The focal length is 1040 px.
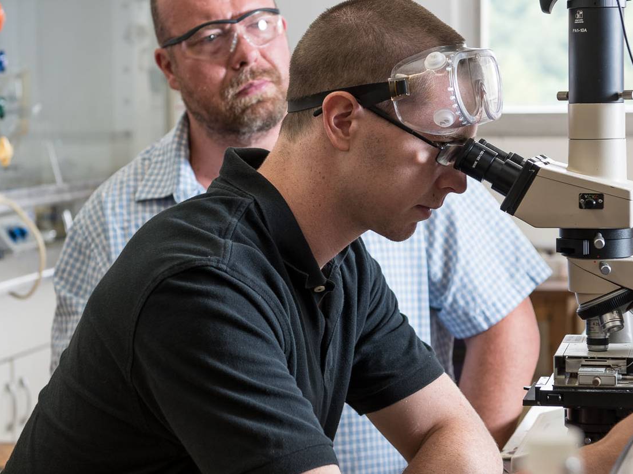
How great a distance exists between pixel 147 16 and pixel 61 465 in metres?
3.21

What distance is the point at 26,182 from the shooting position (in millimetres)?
3492

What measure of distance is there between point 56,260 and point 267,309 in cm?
261

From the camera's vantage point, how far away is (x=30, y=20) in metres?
3.51

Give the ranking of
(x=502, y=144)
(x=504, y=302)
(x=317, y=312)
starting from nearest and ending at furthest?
(x=317, y=312) → (x=504, y=302) → (x=502, y=144)

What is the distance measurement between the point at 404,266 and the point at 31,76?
6.90 feet

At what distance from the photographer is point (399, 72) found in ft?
3.87

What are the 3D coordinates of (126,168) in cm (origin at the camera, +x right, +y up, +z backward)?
(-37, 14, -205)

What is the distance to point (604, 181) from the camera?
3.59 feet

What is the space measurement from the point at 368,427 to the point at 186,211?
75 cm

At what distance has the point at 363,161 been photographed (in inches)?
47.2

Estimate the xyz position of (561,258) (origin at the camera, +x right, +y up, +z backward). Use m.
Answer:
(0.97, -0.09, -4.08)

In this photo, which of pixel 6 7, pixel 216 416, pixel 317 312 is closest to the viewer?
pixel 216 416

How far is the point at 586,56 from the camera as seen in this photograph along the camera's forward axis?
3.67 ft

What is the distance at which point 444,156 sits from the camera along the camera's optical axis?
1.18m

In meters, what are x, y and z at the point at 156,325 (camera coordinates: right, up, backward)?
(-0.16, -0.09, -1.04)

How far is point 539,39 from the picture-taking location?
456cm

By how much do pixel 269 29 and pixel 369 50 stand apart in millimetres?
826

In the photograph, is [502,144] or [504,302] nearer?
[504,302]

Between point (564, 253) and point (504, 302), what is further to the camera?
point (504, 302)

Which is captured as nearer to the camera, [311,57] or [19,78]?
[311,57]

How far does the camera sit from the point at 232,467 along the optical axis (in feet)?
3.31

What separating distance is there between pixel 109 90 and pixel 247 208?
9.69 ft
